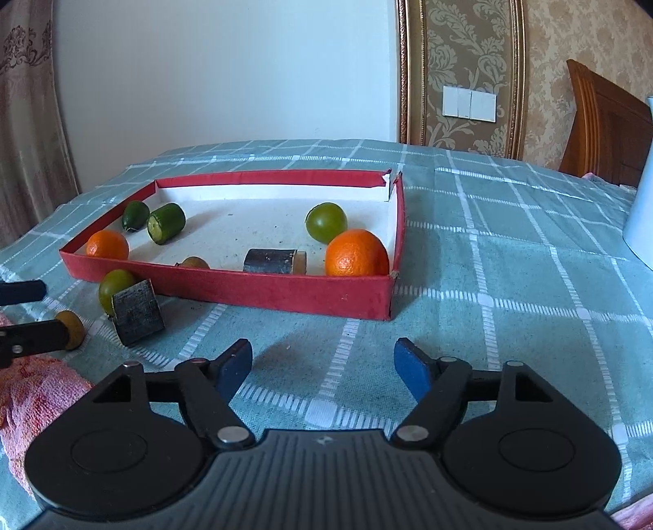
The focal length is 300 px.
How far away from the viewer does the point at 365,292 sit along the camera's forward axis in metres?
0.174

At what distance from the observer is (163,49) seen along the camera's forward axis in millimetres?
683

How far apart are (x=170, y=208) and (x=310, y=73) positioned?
716 mm

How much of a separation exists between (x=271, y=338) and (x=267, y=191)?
21.5 centimetres

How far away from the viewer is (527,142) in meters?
0.791

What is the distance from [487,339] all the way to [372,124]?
2.740ft

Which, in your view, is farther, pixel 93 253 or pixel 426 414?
pixel 93 253

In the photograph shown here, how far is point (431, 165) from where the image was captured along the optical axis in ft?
1.508

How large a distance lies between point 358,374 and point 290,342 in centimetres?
4.5

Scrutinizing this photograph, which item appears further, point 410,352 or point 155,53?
point 155,53

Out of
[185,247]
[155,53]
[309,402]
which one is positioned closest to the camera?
[309,402]

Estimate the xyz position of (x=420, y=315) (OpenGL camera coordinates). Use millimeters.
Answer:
(62, -28, -189)

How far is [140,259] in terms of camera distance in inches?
10.11

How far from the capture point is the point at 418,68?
0.655m

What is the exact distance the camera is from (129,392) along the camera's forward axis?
0.073 meters

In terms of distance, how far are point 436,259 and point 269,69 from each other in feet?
2.679

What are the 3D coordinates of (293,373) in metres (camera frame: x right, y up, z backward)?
(-0.016, -0.054, -0.158)

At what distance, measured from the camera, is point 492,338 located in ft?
0.549

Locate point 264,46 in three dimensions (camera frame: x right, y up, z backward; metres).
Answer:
(-0.175, 0.663, -0.704)

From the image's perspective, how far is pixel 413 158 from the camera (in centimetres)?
49.2

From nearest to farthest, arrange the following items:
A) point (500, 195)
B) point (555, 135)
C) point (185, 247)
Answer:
point (185, 247), point (500, 195), point (555, 135)

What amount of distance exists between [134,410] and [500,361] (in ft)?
0.583

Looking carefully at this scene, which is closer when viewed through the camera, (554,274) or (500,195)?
(554,274)
